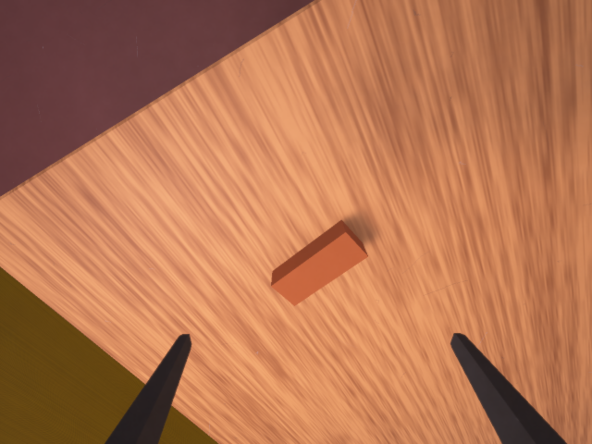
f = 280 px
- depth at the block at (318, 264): 20.8 centimeters
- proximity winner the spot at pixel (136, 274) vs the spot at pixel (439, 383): The spot at pixel (136, 274)
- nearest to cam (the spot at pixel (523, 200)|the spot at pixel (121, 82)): The spot at pixel (523, 200)
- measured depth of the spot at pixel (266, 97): 17.3 centimeters
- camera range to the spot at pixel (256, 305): 25.2 centimeters
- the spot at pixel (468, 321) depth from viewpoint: 26.4 centimeters
